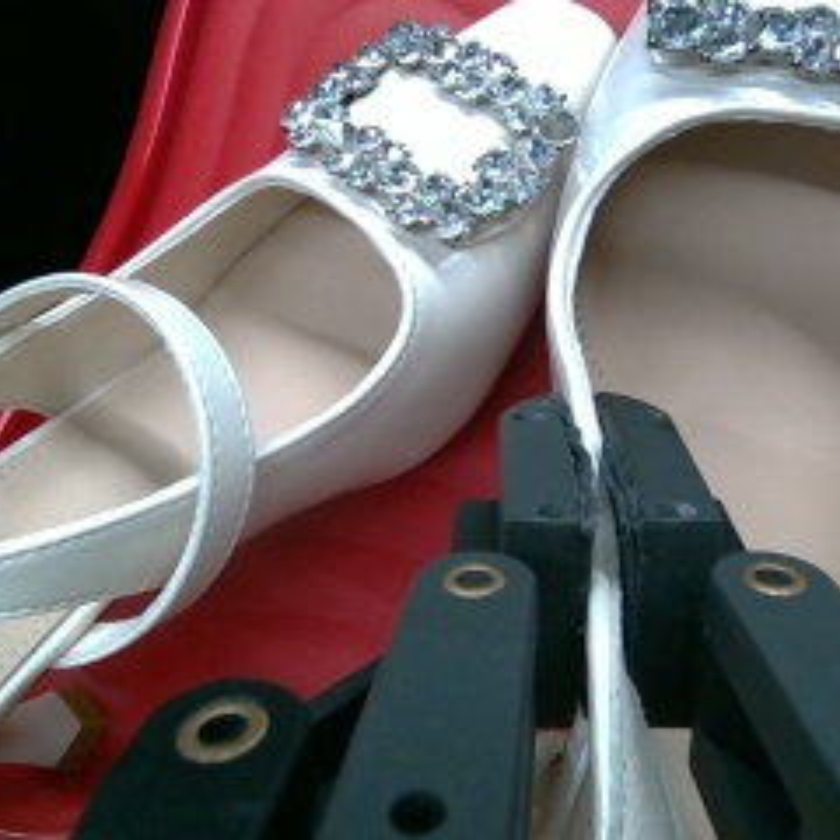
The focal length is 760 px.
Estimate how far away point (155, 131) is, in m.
0.22
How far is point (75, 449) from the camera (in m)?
0.16
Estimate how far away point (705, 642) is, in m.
0.08
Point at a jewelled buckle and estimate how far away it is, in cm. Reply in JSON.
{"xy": [439, 204], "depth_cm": 13.9}
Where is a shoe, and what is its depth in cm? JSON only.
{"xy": [334, 292], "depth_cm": 17.2}
